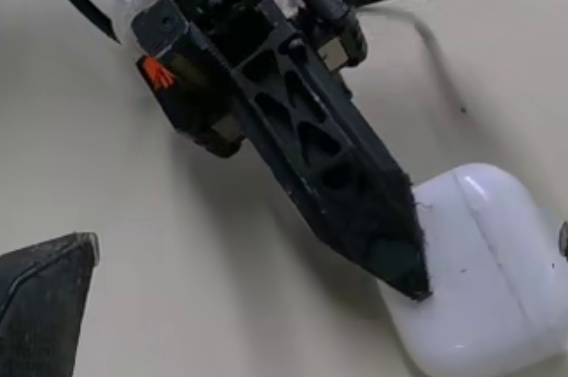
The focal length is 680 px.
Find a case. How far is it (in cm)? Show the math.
Location: (493, 276)
Endpoints: (434, 178), (512, 372)
Size in the image = √((512 - 434)² + (372 - 178)²) = 209 px
Physical size ≈ 5.9 cm
Distance = focal length × physical size / size in the image = 680 × 5.9 / 209 = 19.2 cm
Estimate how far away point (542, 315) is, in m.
0.177
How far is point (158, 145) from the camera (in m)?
0.257
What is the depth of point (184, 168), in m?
0.249
